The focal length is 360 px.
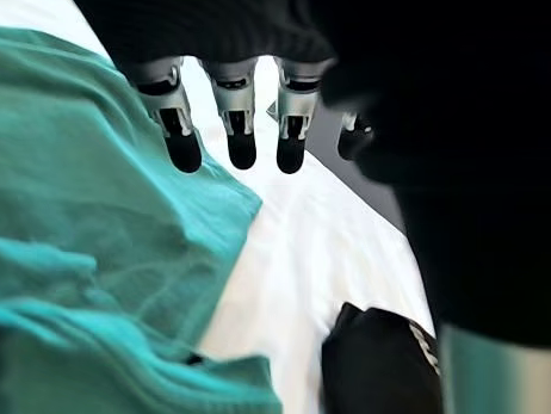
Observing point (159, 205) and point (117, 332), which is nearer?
point (117, 332)

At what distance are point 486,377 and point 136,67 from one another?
0.110 meters

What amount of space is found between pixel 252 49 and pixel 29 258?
175 millimetres

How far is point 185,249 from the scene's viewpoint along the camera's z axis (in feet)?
0.942

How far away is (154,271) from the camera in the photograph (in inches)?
10.05

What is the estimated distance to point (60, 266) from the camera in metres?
0.198

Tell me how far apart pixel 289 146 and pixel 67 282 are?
147mm

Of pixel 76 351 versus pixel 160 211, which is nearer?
pixel 76 351

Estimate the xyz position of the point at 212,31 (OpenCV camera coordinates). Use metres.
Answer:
(-0.014, -0.038, 0.078)

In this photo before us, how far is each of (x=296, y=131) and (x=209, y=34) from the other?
101 millimetres

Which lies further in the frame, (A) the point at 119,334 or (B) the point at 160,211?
(B) the point at 160,211

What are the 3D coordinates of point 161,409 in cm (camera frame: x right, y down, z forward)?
(-6.2, 11.0, 19.3)

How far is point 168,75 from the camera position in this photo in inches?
4.69

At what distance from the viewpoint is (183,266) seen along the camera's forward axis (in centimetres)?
27.6

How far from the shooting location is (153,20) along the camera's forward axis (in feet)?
0.251

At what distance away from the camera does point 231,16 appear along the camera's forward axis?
74 millimetres

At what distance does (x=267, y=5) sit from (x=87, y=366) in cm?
18.8

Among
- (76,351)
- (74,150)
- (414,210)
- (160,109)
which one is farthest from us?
(74,150)

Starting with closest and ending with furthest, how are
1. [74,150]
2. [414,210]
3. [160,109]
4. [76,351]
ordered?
[414,210] → [160,109] → [76,351] → [74,150]

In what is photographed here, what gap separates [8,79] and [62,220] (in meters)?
0.119

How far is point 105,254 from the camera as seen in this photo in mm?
233

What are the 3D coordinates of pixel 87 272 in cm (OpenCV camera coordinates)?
(-11.4, 4.0, 21.4)

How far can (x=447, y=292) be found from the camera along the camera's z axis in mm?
65
